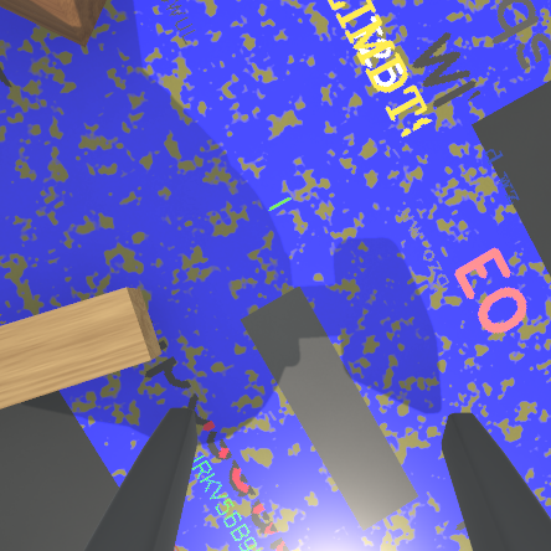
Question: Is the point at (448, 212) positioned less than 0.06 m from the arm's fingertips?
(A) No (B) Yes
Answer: A

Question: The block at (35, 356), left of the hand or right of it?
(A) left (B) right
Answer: A

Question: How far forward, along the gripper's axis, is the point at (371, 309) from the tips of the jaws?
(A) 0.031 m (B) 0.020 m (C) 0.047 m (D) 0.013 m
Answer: A

